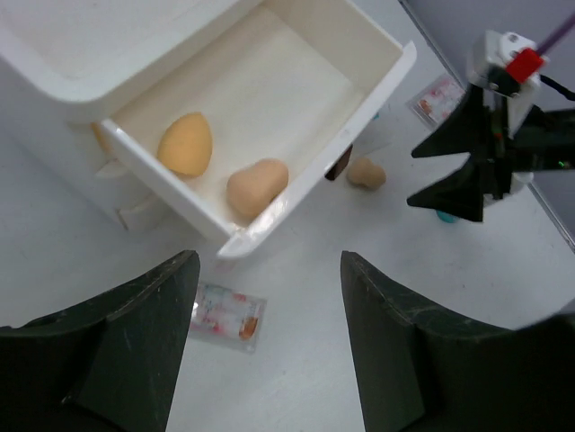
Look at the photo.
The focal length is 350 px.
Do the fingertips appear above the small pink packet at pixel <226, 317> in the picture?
Yes.

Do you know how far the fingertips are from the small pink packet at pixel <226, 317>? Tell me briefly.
The small pink packet at pixel <226, 317> is located 279 millimeters from the end effector's fingertips.

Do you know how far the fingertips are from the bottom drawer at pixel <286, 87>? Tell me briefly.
The bottom drawer at pixel <286, 87> is located 248 millimeters from the end effector's fingertips.

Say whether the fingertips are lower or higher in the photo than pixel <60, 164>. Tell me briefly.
The fingertips are lower in the photo.

